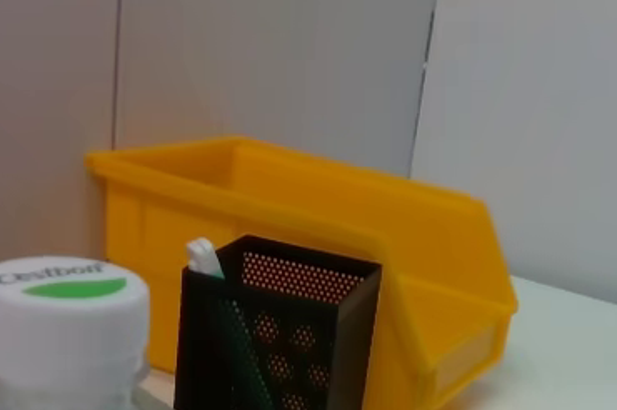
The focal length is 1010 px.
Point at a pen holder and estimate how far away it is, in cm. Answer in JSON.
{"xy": [275, 335], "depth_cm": 44.0}
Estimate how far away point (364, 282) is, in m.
0.46
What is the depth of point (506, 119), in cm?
90.7
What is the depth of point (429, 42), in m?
0.90
